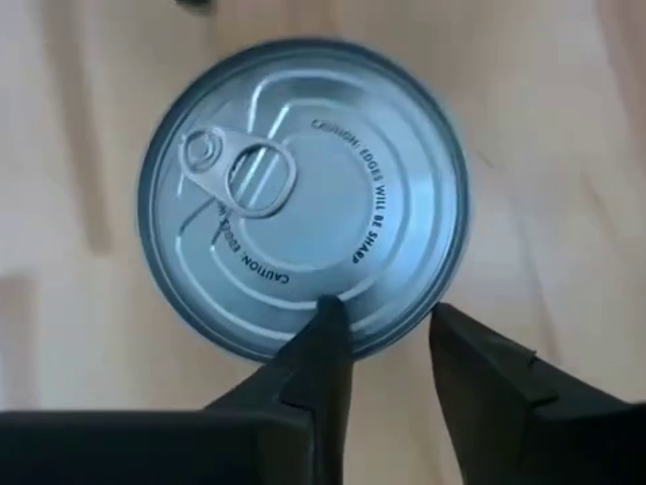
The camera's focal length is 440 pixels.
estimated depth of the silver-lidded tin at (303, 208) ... 4.6 inches
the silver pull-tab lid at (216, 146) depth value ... 4.6 inches
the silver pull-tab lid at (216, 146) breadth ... 0.8 inches
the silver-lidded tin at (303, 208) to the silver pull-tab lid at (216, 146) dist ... 1.1 inches
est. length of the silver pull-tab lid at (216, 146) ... 1.2 inches
